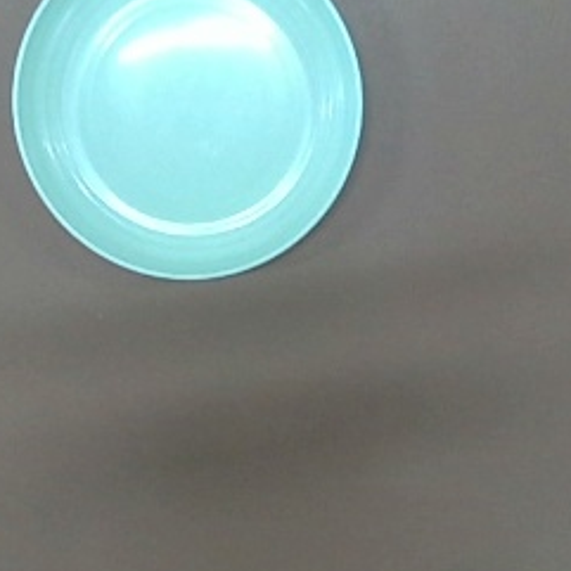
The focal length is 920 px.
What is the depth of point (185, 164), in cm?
54.2
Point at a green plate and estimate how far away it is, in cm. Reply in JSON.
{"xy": [188, 93], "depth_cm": 53.4}
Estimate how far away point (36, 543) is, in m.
0.598
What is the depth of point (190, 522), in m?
0.591
